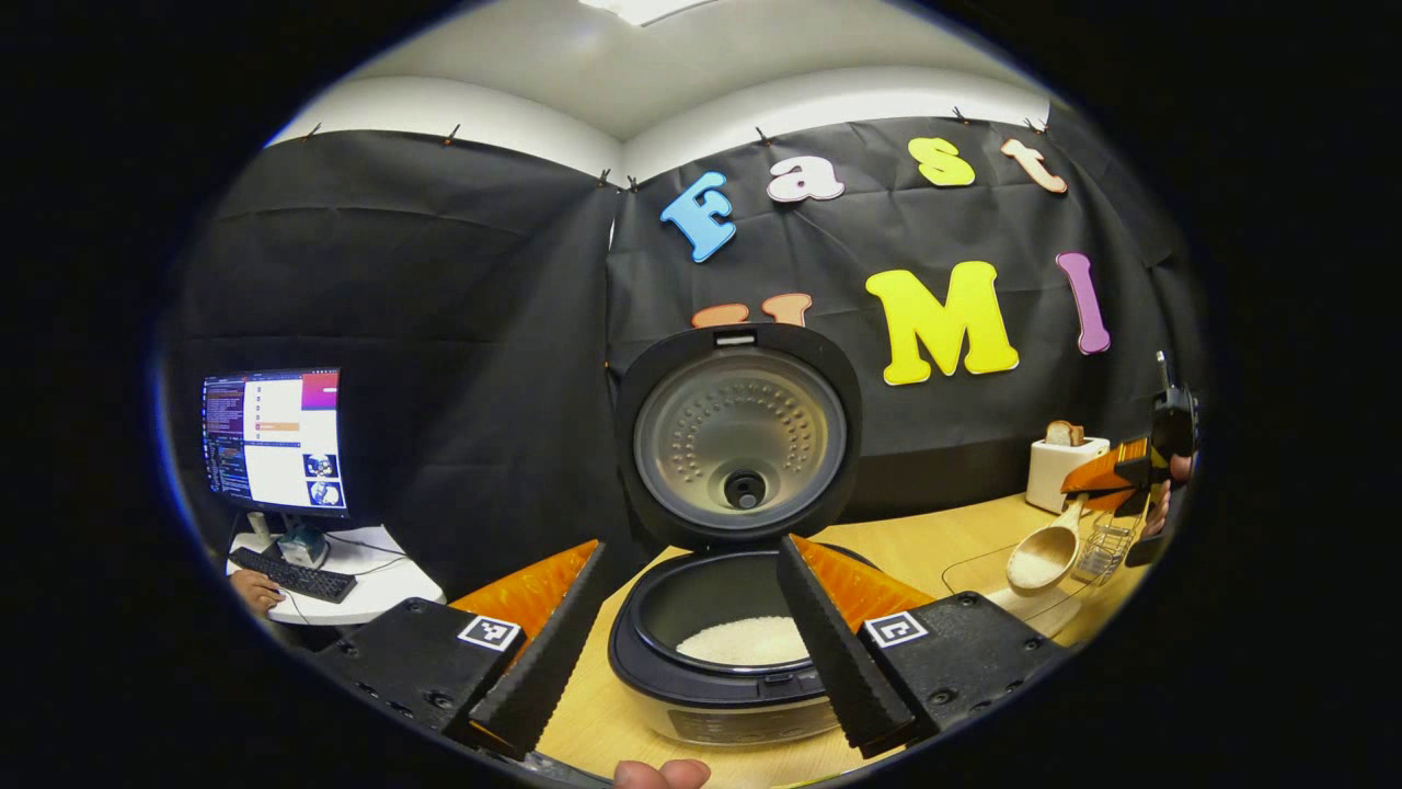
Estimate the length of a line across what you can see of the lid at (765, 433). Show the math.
True size ≈ 22.0 cm
Edges: (615, 441), (862, 429)
Size in pixels = sqrt((862 - 615)^2 + (441 - 429)^2) = 247 px
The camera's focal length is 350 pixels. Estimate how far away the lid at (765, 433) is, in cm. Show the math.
Depth = focal length * true size / size in pixels = 350 * 22.0 / 247 = 31.2 cm
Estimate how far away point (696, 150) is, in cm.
128.1
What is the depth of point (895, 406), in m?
0.660
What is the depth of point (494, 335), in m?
0.755
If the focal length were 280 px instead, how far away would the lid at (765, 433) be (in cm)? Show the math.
Depth = focal length * true size / size in pixels = 280 * 22.0 / 247 = 24.9 cm
